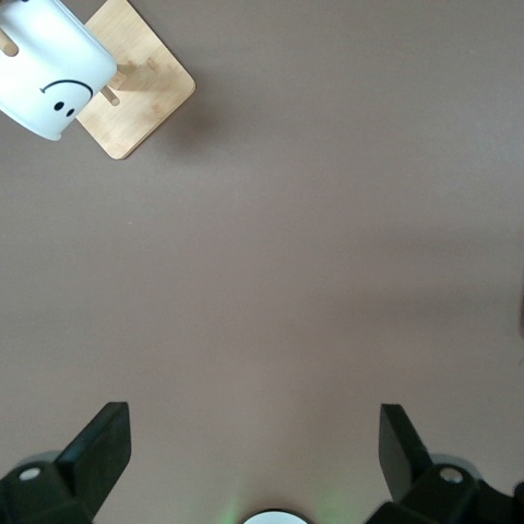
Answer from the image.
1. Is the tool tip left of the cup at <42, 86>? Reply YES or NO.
NO
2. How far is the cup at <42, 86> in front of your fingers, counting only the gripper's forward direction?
16.0 centimeters
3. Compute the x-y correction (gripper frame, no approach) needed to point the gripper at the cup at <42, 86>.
left by 16.6 centimeters, up by 18.1 centimeters
